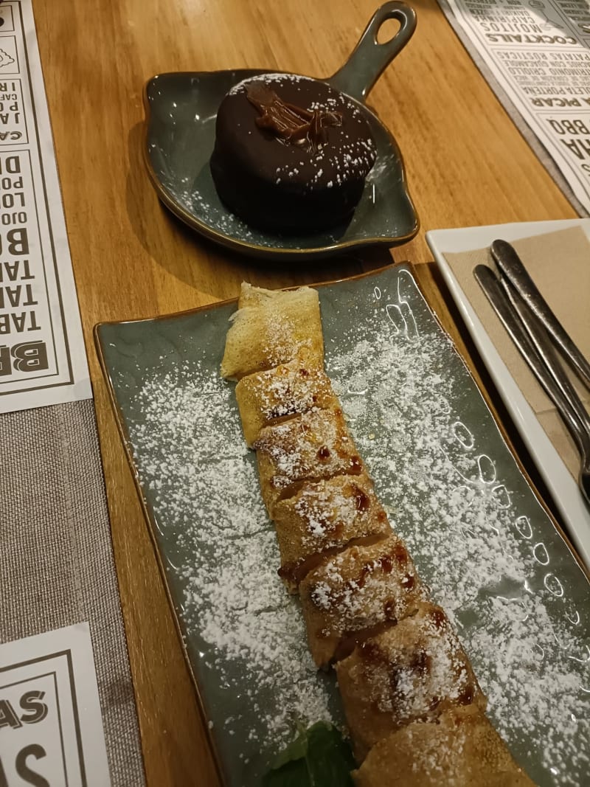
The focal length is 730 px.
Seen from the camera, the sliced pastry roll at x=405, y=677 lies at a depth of 24 cm.
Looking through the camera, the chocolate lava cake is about 32 cm away.
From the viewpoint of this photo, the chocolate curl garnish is 33 cm away.
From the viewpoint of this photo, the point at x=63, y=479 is 29 cm away.
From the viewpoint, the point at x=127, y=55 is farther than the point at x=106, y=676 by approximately 18 cm.
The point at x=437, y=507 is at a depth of 30 cm.
